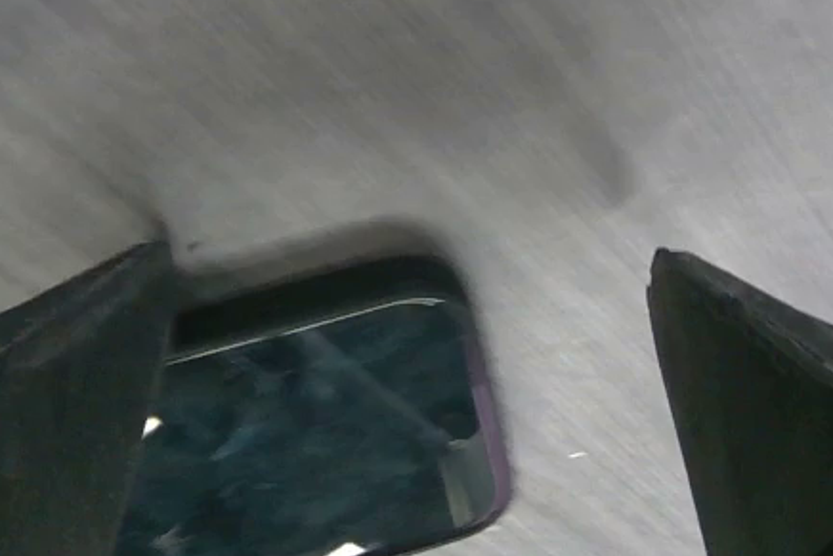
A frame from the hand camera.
Q1. Which way, and how far, should the hand shift sideways to be centered on the phone, in cm?
A1. Left by 1.7 centimetres.

Q2. camera to the phone distance pls
(in cm)
A2. 17.2 centimetres.

